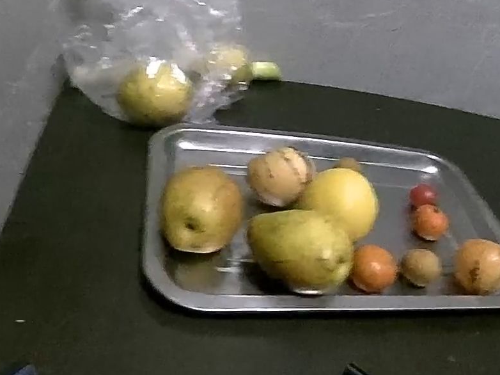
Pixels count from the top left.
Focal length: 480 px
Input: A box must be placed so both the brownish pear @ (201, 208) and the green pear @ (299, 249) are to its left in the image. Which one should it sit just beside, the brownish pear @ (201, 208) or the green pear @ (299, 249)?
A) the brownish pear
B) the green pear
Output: B) the green pear
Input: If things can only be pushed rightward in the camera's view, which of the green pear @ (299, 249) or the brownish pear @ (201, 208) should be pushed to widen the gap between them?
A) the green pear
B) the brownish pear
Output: A) the green pear
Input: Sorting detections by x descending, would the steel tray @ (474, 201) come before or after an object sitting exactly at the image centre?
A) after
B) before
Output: B) before
